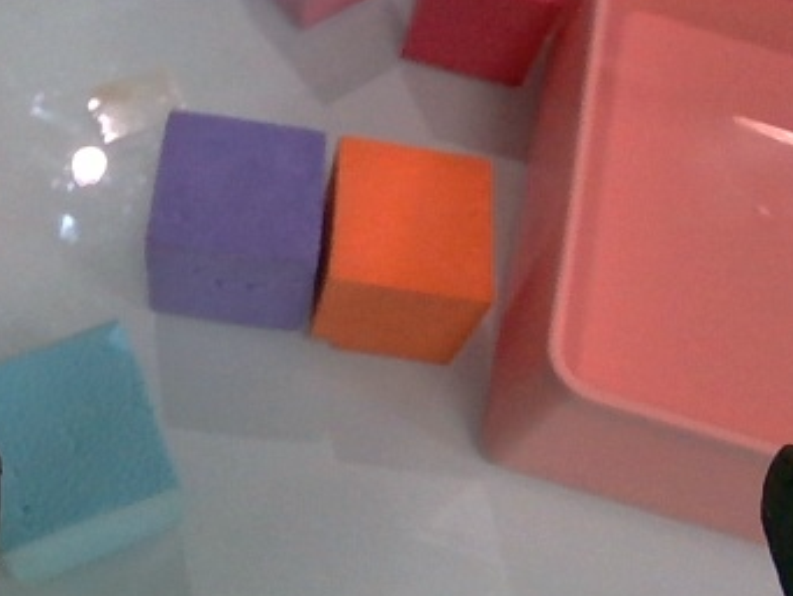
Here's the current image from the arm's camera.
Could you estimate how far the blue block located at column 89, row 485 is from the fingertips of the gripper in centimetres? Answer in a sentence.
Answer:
The distance separating the blue block located at column 89, row 485 from the fingertips is 19.4 centimetres.
